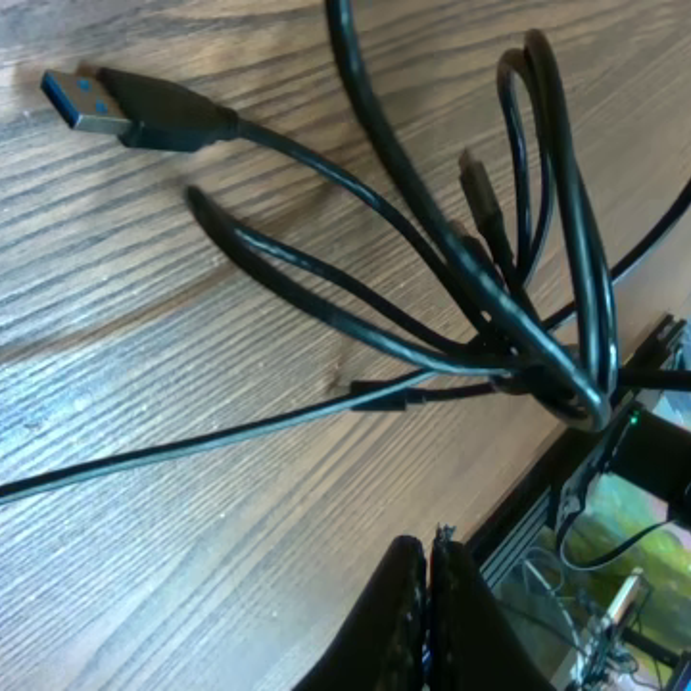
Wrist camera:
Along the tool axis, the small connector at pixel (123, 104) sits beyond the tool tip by 7.3 cm.
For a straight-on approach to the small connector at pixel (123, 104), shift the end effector 6.7 cm to the left and 6.0 cm up.
